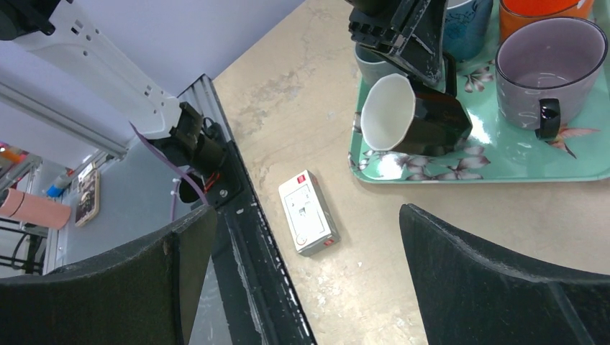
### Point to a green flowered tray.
(503, 154)

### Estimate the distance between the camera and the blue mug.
The estimated depth of the blue mug from the camera is 37.7 centimetres.

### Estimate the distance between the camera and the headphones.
I can't see the headphones here.

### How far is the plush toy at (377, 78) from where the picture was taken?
No plush toy in view, so I can't say.

